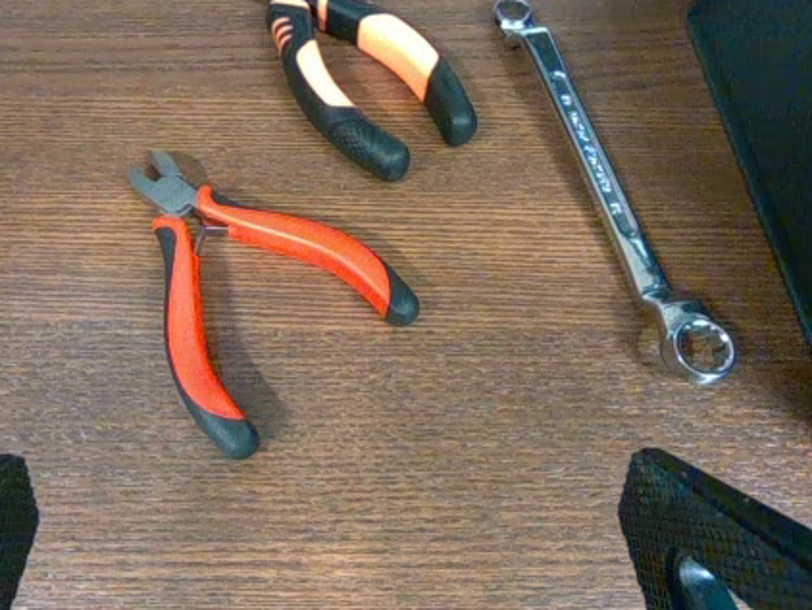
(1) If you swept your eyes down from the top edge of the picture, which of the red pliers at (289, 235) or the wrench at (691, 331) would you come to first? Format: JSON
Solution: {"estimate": "the red pliers"}
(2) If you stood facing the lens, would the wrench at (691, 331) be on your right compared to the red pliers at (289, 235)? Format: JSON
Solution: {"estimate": "no"}
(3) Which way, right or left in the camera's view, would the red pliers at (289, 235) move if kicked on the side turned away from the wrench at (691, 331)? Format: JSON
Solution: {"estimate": "right"}
